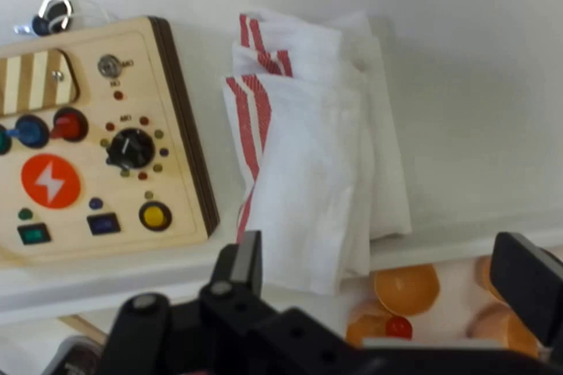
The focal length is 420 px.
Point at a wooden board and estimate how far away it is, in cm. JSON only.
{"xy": [136, 38], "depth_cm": 25.1}
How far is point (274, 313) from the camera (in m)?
0.103
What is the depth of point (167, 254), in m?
0.326
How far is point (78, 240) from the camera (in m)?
0.301
